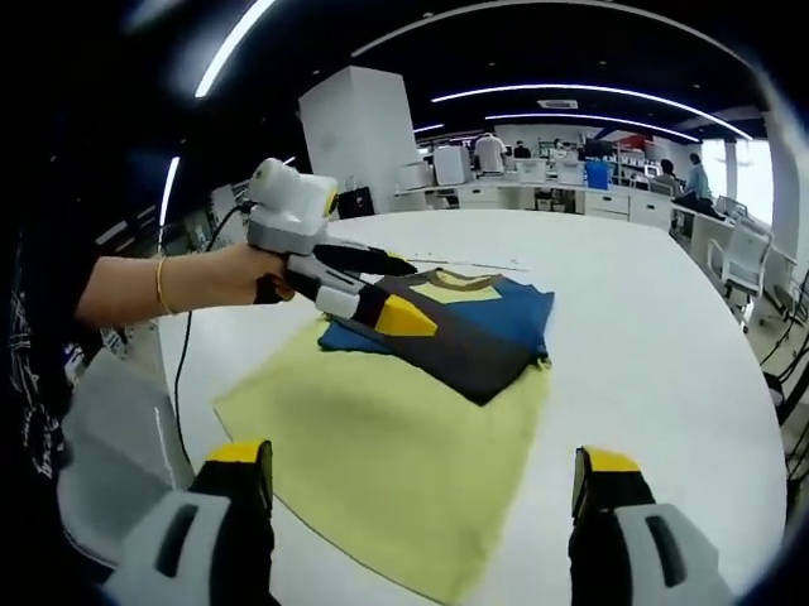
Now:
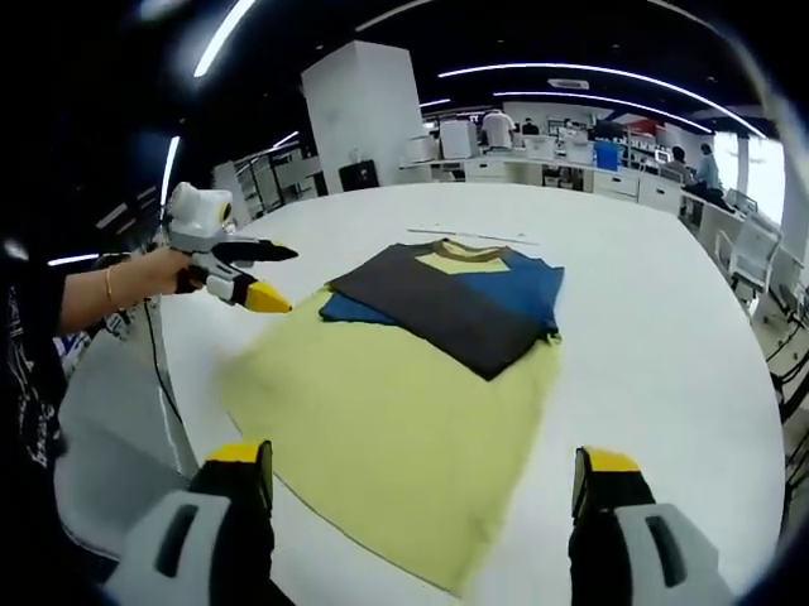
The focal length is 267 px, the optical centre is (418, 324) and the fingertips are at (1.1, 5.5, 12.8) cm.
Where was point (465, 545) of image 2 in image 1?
[461, 561]
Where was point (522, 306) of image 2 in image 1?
[514, 332]
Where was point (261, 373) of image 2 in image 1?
[260, 400]
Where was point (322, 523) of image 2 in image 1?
[322, 541]
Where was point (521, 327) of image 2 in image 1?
[512, 353]
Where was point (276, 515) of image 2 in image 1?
[275, 519]
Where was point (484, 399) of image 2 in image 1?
[477, 424]
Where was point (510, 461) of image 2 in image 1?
[503, 481]
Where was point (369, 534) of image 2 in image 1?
[366, 552]
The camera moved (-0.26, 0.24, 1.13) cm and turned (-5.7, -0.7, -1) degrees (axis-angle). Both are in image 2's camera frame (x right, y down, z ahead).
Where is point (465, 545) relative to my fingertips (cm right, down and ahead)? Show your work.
Match in image 1: (461, 561)
Lens distortion: too large to triangulate
Depth by eye ≈ 12.2 cm
Right of the camera ≈ 2.9 cm
Down from the camera ≈ 13.9 cm
From the fingertips = (right, down, depth) - fingertips = (2.9, 13.9, 12.2) - (1.1, 5.5, 12.8) = (1.8, 8.4, -0.6) cm
Between the fingers? no
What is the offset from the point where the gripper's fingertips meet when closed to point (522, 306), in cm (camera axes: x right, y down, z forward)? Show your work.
Match in image 1: (514, 332)
Lens distortion: small
With the camera's turn undone = (514, 332) rotated by (5.7, 0.7, 1) degrees = (518, 307)
Parallax in x = 518 - 522 = -4 px, too small to triangulate
Depth by eye ≈ 28.9 cm
Right of the camera ≈ 11.9 cm
Down from the camera ≈ -2.1 cm
From the fingertips = (right, down, depth) - fingertips = (11.9, -2.1, 28.9) - (1.1, 5.5, 12.8) = (10.8, -7.6, 16.1) cm
Between the fingers? no
